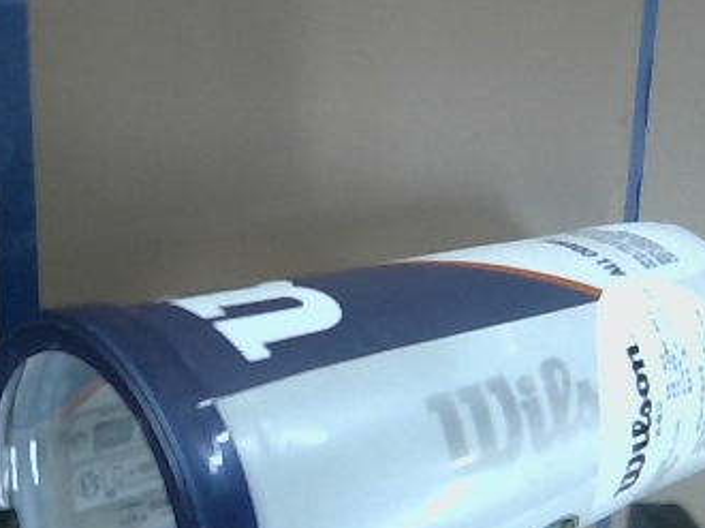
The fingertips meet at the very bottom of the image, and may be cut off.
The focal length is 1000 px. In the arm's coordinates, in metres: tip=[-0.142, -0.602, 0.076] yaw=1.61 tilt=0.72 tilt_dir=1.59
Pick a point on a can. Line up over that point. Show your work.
Can: pixel (248, 477)
Where the gripper would land: (322, 525)
Gap right in the image ≈ -0.013 m
Gap up in the image ≈ 0.012 m
Image right, in the arm's axes = (cos(yaw), sin(yaw)) = (cos(1.61), sin(1.61)) = (-0.039, 0.999)
Image up, in the arm's axes = (-sin(yaw), cos(yaw)) = (-0.999, -0.039)
Move = gap right × image right + gap up × image up = -0.013 × (-0.039, 0.999) + 0.012 × (-0.999, -0.039) = (-0.011, -0.013) m
Target = tip + move = (-0.142, -0.602) + (-0.011, -0.013) = (-0.153, -0.615) m
Length of the move = √((-0.011)² + (-0.013)²) = 0.017 m
Already lined up (within 0.02 m)? 0.017 < 0.02, so yes
